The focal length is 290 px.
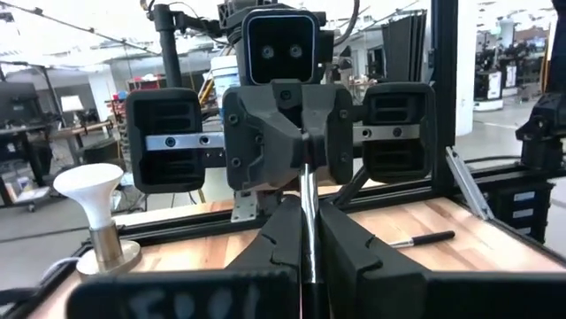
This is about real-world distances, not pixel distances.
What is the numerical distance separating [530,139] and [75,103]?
4.969 meters

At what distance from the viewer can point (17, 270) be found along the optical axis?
2.116 meters

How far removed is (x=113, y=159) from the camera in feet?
11.779

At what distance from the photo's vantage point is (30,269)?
2.111m

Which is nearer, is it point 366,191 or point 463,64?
point 366,191

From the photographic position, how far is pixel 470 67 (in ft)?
11.227

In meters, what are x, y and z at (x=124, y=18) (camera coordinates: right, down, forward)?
(-2.250, -2.003, 3.952)

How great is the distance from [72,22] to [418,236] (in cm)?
494.2

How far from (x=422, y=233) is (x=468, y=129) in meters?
3.854

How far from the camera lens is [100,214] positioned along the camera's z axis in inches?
18.28

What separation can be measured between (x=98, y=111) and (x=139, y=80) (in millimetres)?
772

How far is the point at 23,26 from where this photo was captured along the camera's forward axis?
3.676m

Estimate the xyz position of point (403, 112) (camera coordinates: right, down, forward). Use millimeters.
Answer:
(78, -33, 189)

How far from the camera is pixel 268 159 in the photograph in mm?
129

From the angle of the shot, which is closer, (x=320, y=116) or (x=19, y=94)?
(x=320, y=116)

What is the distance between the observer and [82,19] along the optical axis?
3824 millimetres

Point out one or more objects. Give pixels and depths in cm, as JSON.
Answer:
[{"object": "held brush", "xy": [306, 213], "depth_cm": 9.5}]

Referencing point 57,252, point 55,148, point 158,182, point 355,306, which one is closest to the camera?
point 355,306
